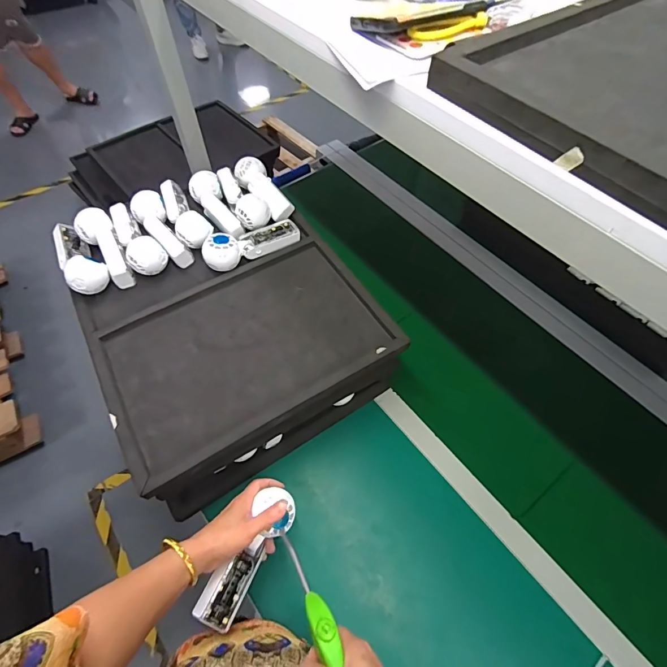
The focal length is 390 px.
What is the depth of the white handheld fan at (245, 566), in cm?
50.8
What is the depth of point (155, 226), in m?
0.679
